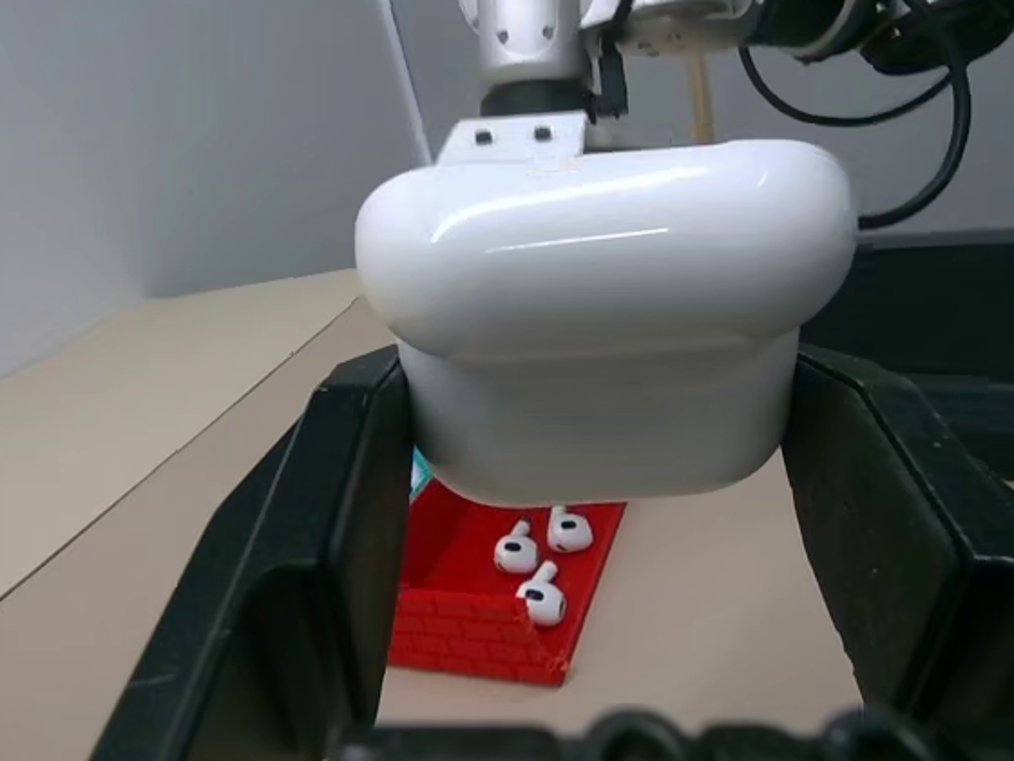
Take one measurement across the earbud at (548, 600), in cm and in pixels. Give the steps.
True span ≈ 1.7 cm
Opposite edges: (534, 576), (559, 620)
Apparent span = √((559 − 534)² + (620 − 576)²) = 51 px
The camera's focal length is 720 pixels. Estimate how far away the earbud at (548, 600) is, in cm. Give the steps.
Depth = focal length × true span / apparent span = 720 × 1.7 / 51 = 24.0 cm
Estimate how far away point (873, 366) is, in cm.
8.0
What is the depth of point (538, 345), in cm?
7.4
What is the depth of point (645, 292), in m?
0.070
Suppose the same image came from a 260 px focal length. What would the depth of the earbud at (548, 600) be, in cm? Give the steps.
Depth = focal length × true span / apparent span = 260 × 1.7 / 51 = 8.7 cm
